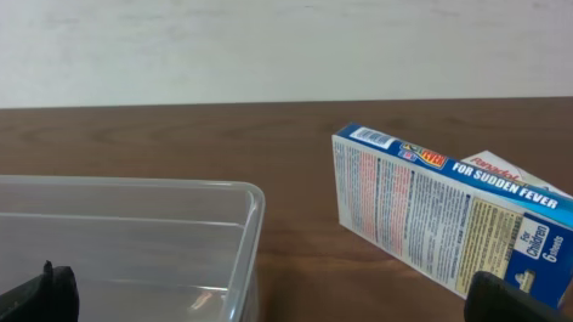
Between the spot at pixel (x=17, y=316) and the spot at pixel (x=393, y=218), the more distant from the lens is the spot at pixel (x=393, y=218).
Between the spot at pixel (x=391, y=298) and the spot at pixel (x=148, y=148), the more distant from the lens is the spot at pixel (x=148, y=148).
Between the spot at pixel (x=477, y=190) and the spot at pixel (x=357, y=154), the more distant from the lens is the spot at pixel (x=357, y=154).
